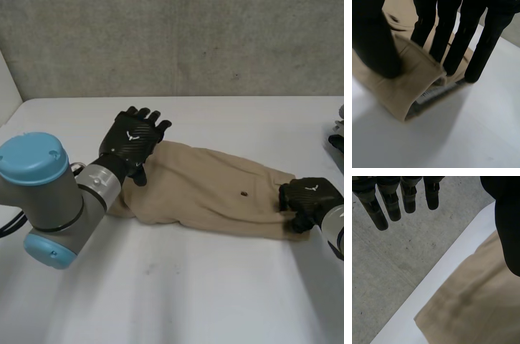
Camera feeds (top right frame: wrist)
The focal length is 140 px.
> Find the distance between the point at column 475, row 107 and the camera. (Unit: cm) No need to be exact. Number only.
18
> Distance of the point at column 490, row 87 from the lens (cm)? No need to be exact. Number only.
23
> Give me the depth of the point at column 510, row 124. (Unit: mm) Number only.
187
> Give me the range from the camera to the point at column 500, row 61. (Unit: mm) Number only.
350
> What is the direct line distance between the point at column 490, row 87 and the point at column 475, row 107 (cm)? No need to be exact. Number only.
7
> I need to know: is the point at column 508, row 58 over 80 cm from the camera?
nope
